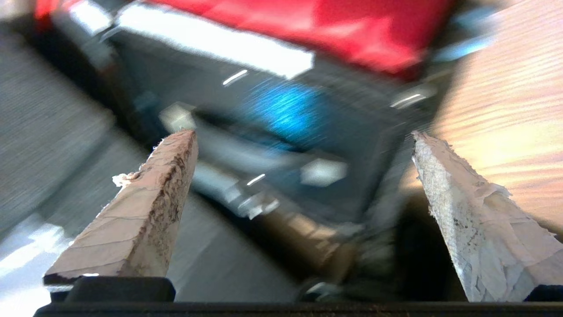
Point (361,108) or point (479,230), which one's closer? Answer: Pretty sure it's point (479,230).
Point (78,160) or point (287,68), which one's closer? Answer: Pretty sure it's point (287,68).
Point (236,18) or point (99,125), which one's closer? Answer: Pretty sure it's point (236,18).
